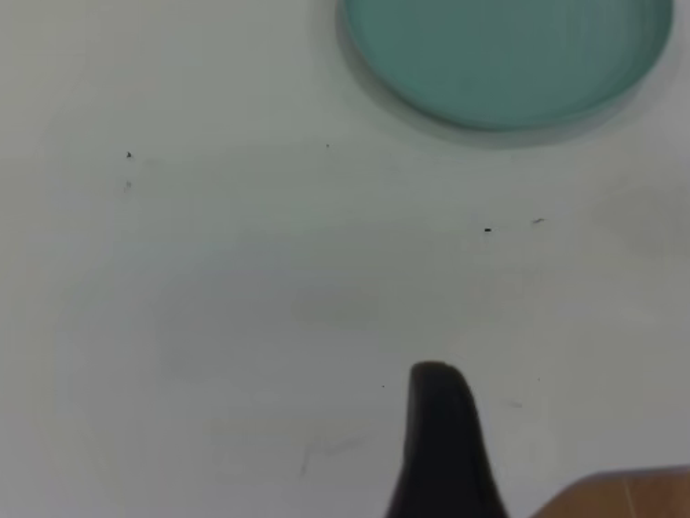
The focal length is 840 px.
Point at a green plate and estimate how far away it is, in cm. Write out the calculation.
Location: (506, 7)
Endpoints: (345, 9), (671, 9)
Span in pixels = 671 - 345 = 326 px
Actual span ~ 19.5 cm
Distance = focal length * actual span / span in pixels = 840 * 19.5 / 326 = 50.2 cm
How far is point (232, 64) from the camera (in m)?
0.522
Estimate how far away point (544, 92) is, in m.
0.500
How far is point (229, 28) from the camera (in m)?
0.534
